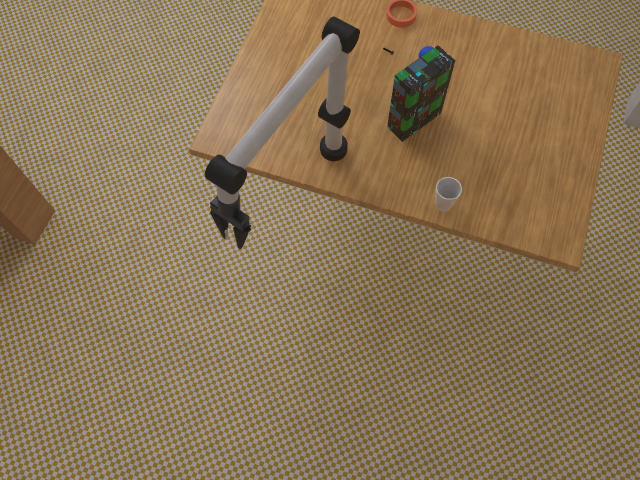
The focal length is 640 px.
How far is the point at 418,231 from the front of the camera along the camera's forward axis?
2.684 meters

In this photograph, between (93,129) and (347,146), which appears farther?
(93,129)

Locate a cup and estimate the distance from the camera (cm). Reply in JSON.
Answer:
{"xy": [447, 190], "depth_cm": 166.9}

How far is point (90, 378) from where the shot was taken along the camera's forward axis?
2444 mm

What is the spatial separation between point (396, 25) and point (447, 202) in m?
0.642

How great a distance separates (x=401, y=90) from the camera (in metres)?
1.605

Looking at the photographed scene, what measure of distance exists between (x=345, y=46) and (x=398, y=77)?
0.269 m

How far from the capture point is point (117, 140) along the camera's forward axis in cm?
288.4

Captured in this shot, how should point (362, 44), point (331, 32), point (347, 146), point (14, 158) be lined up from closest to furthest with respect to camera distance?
point (331, 32), point (347, 146), point (362, 44), point (14, 158)

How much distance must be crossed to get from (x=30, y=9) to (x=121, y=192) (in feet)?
3.916

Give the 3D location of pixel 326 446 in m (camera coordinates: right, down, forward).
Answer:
(0.024, 0.749, 2.333)

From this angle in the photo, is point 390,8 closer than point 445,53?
No

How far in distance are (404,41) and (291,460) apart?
4.866 ft

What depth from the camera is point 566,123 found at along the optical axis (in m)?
1.790

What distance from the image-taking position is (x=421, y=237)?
2.672 meters

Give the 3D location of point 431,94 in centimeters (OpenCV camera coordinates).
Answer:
(28.8, -37.5, 166.0)

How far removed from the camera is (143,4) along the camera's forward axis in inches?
126.53

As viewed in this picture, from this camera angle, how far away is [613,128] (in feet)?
9.460
